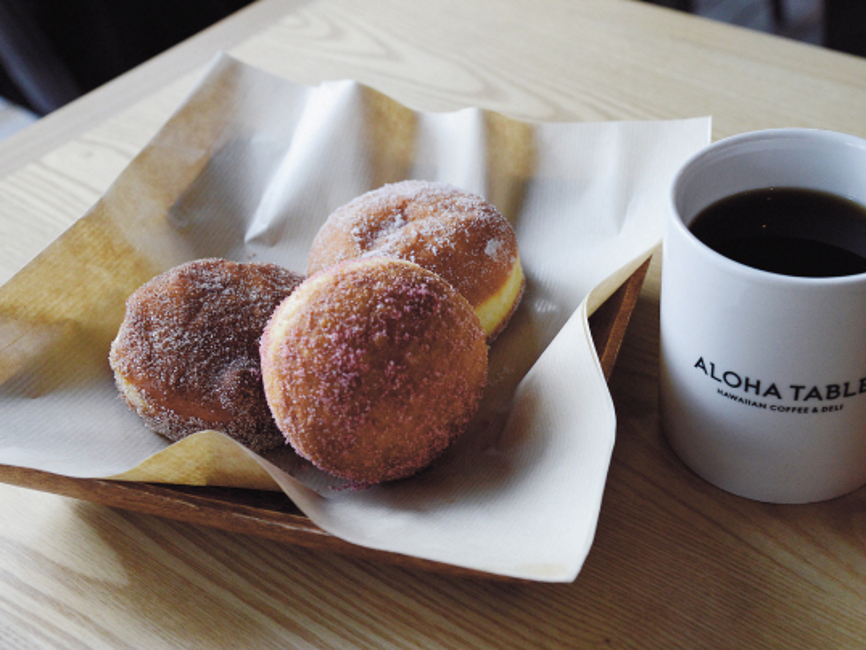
- The plain sugar doughnut at <432, 242>: less than 60 cm from camera? Write 1 for yes and 0 for no.
- 1
- Determine whether the cinnamon sugar doughnut at <374, 369> is positioned at a distance of less than 80 cm from the camera. Write 1 for yes and 0 for no.
- 1
- Between the cinnamon sugar doughnut at <374, 369> and the mug rim at <800, 279>, how far is it?
- Just about 13.3 cm.
- how far away is point <259, 181> from the camera in this shot
- Looks like 52.9 cm.
